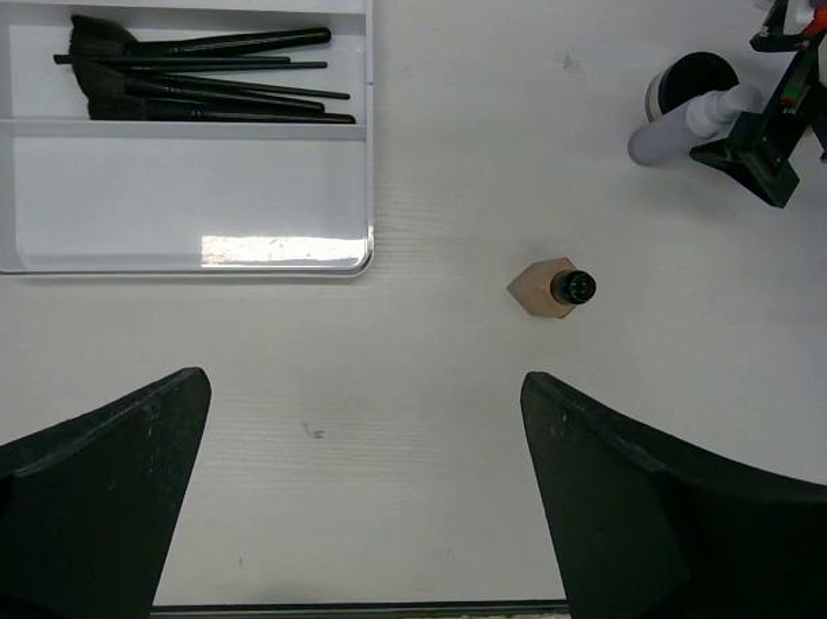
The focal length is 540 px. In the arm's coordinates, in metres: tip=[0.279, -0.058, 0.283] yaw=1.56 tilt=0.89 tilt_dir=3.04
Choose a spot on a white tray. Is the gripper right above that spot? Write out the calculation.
White tray: at (79, 197)
Where the gripper would land: (339, 339)
Offset right in the image ≈ -0.193 m
Offset up in the image ≈ 0.106 m
Image right, in the arm's axes = (cos(yaw), sin(yaw)) = (cos(1.56), sin(1.56)) = (0.011, 1.000)
Image up, in the arm's axes = (-sin(yaw), cos(yaw)) = (-1.000, 0.011)
Move = offset right · image right + offset up · image up = -0.193 · (0.011, 1.000) + 0.106 · (-1.000, 0.011) = (-0.108, -0.192) m
Target = tip + move = (0.279, -0.058) + (-0.108, -0.192) = (0.171, -0.250) m
Length of the move = √((-0.108)² + (-0.192)²) = 0.220 m
Lined up (within 0.02 m)? 0.220 ≥ 0.02, so no
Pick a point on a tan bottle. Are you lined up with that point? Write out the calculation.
Tan bottle: at (552, 288)
Where the gripper would land: (339, 339)
Offset right in the image ≈ 0.137 m
Offset up in the image ≈ 0.036 m
Image right, in the arm's axes = (cos(yaw), sin(yaw)) = (cos(1.56), sin(1.56)) = (0.011, 1.000)
Image up, in the arm's axes = (-sin(yaw), cos(yaw)) = (-1.000, 0.011)
Move = offset right · image right + offset up · image up = 0.137 · (0.011, 1.000) + 0.036 · (-1.000, 0.011) = (-0.034, 0.137) m
Target = tip + move = (0.279, -0.058) + (-0.034, 0.137) = (0.245, 0.079) m
Length of the move = √((-0.034)² + 0.137²) = 0.141 m
Lined up (within 0.02 m)? 0.141 ≥ 0.02, so no
